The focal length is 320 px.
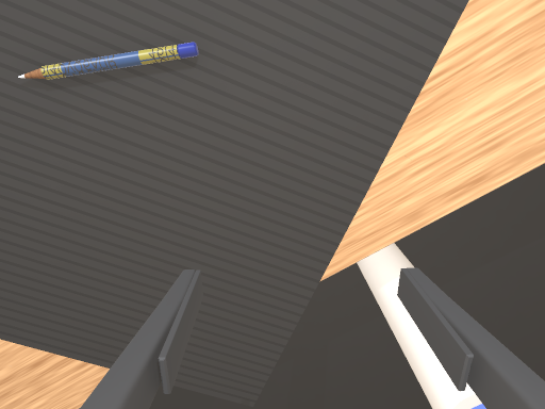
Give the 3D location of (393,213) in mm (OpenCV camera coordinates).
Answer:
(107, 8, 281)

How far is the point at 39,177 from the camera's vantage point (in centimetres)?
26.3

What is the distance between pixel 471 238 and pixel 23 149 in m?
1.478

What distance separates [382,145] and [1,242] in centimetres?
34.3

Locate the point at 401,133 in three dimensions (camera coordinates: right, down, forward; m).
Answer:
(0.105, -0.057, 0.257)

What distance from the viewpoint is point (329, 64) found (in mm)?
237

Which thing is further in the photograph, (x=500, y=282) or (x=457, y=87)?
(x=500, y=282)

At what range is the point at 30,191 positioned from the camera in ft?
0.874

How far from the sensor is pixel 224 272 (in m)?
0.298

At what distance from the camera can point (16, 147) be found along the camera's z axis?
0.254m

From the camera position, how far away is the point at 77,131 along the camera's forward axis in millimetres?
250

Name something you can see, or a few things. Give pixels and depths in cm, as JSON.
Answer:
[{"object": "pen", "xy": [114, 62], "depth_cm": 22.5}]

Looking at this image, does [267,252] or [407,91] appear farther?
[267,252]

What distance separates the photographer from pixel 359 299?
4.606ft

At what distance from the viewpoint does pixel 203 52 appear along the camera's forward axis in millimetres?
233

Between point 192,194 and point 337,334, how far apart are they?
1398 mm

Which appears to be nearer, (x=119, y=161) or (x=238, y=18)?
(x=238, y=18)

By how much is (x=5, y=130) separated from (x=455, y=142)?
0.360 metres
